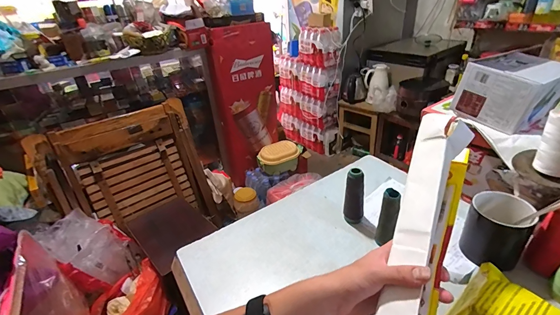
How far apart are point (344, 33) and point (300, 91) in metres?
0.508

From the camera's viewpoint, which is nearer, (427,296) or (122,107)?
(427,296)

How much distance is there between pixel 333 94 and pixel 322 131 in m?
0.271

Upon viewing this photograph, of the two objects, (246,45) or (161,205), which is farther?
(246,45)

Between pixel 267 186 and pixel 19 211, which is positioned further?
pixel 267 186

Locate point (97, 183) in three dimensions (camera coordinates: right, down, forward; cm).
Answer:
(-77.8, 11.2, 123.2)

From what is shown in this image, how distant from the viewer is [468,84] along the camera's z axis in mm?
782

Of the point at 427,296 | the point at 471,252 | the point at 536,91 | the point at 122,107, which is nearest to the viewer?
the point at 427,296

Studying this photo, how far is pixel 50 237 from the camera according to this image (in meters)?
1.041

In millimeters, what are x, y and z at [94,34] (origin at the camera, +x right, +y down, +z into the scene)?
(-902, -595, 1404)

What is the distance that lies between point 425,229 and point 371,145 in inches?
69.85

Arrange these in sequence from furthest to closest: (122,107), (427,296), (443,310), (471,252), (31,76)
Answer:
(122,107) > (31,76) > (471,252) > (443,310) > (427,296)

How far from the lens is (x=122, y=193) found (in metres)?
1.265

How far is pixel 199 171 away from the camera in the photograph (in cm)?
139.6

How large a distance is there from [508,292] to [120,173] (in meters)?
1.337

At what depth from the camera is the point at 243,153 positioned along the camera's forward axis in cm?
168.4

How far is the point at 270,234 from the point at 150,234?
2.312ft

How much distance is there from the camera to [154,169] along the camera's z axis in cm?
131.3

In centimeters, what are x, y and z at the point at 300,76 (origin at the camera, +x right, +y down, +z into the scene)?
(15.1, -60.4, 215.7)

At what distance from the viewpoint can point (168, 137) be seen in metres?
1.326

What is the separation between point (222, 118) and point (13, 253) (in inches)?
42.20

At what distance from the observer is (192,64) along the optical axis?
2.026 meters

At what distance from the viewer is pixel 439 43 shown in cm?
210.8
